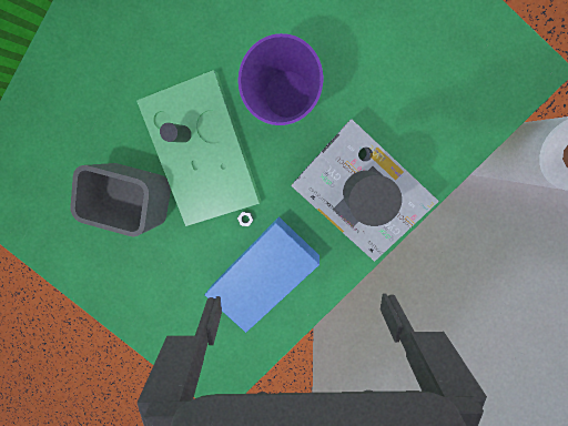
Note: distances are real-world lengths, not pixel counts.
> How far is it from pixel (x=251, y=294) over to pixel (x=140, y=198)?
21.5 centimeters
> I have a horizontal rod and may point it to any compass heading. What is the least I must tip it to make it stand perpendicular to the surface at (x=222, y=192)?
90°
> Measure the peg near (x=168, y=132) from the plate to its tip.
4.2 centimeters
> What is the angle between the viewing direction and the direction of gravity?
13°
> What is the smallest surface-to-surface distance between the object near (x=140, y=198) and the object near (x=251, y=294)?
11.7 centimeters
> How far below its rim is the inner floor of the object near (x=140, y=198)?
5.3 centimeters
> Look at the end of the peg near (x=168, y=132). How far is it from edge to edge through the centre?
2.3 centimeters
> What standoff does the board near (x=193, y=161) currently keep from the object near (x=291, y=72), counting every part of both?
4.5 centimeters
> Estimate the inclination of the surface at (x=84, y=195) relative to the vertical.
0°
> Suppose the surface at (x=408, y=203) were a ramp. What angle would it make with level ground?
0°
